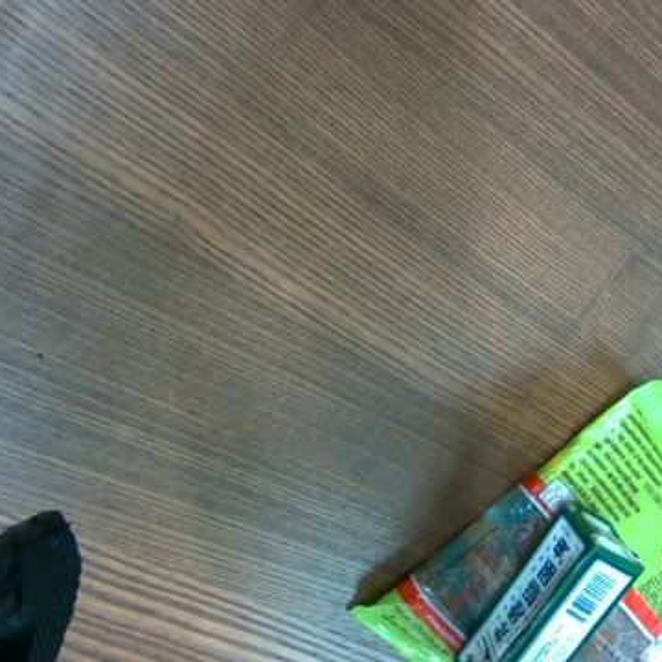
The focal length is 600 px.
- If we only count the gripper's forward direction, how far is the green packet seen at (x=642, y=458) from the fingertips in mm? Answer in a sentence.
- The axial distance from the jaws to the green packet seen at (x=642, y=458) is 147mm.
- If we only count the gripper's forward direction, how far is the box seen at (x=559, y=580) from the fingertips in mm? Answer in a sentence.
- The axial distance from the jaws to the box seen at (x=559, y=580) is 99mm.
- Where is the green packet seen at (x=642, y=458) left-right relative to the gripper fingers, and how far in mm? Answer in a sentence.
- The sideways correction needed to align the end effector with the green packet seen at (x=642, y=458) is 120mm to the right.
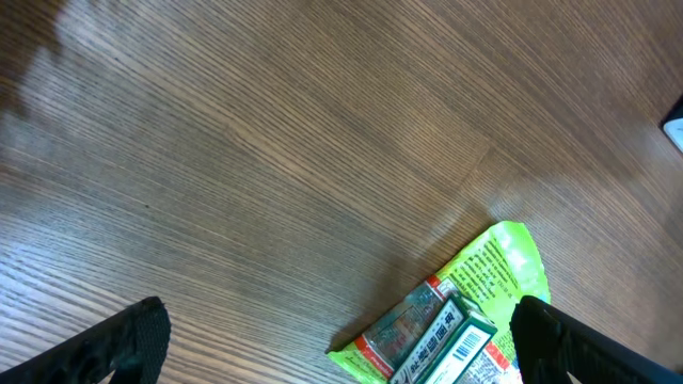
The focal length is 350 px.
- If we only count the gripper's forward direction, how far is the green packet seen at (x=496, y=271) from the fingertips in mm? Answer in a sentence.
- The axial distance from the jaws to the green packet seen at (x=496, y=271) is 145mm.
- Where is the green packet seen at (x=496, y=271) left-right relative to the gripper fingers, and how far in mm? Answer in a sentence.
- The sideways correction needed to align the end effector with the green packet seen at (x=496, y=271) is 121mm to the right.
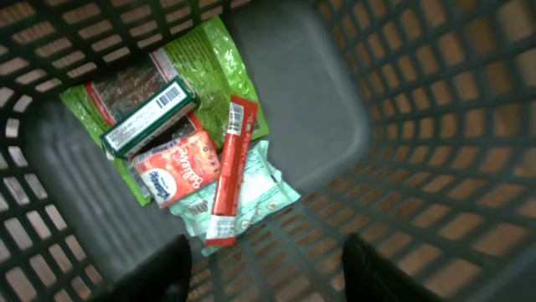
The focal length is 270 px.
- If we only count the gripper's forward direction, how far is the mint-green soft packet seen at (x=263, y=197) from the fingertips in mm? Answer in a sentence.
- The axial distance from the jaws to the mint-green soft packet seen at (x=263, y=197) is 172mm.
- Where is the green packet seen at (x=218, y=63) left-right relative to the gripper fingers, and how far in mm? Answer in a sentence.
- The sideways correction needed to align the end effector with the green packet seen at (x=218, y=63) is 56mm to the left.
